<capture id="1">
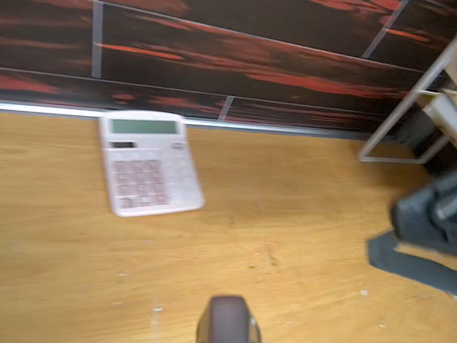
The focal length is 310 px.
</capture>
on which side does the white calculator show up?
left
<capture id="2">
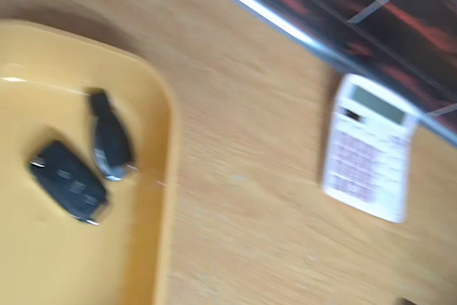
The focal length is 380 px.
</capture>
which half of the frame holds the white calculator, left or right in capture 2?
right
